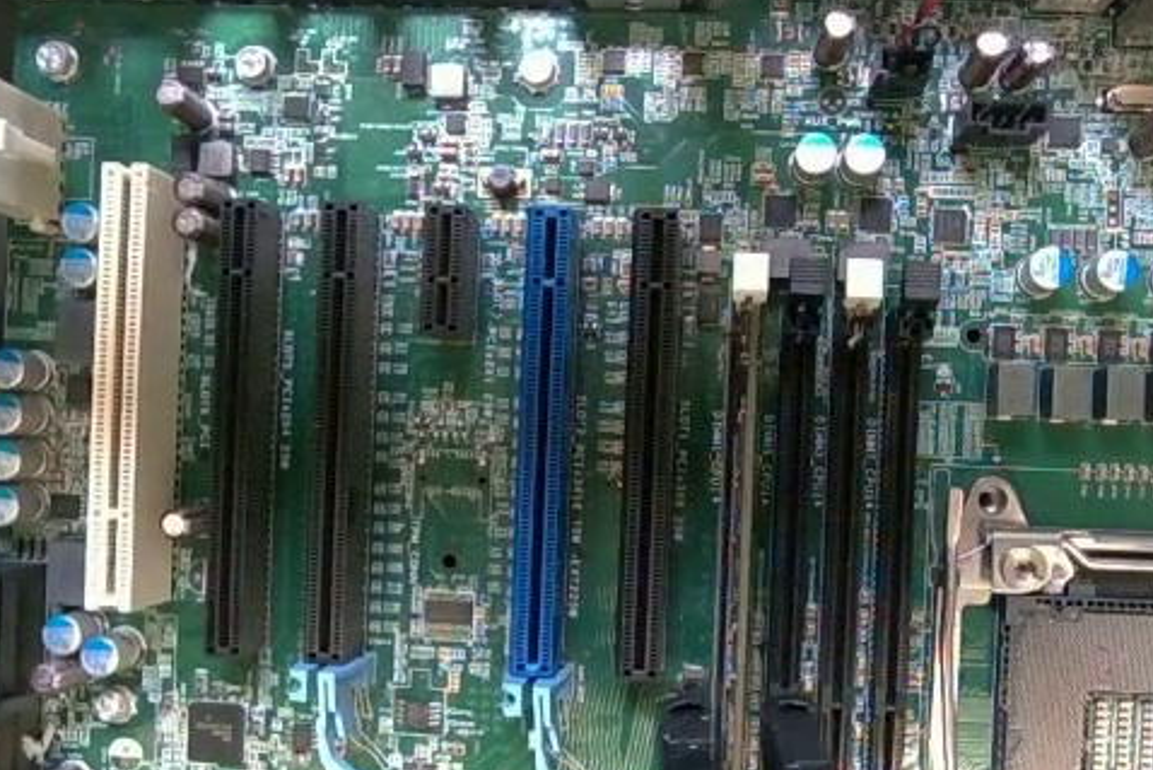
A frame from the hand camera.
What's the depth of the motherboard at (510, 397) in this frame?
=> ~7.5 in
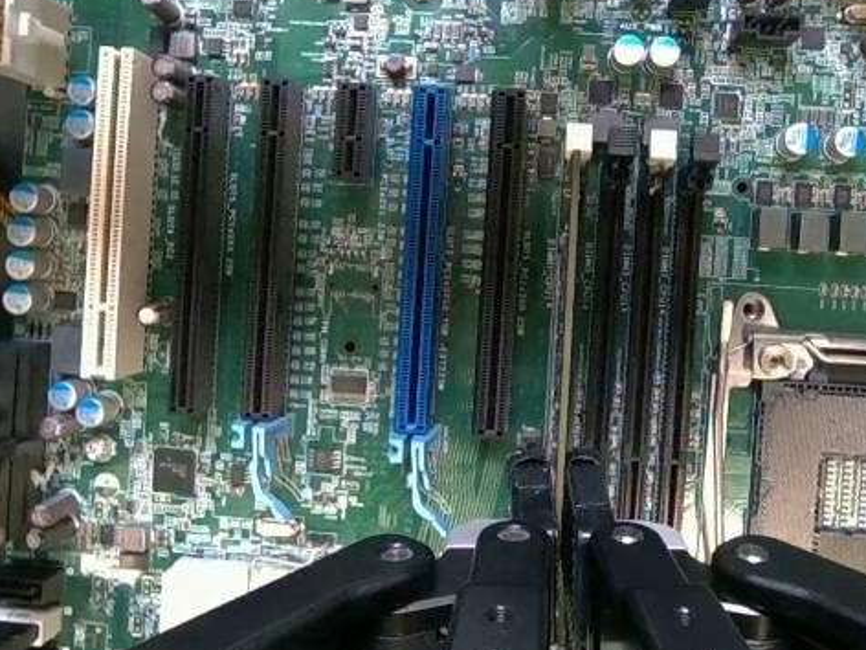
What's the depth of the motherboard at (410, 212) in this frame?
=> ~7.4 in
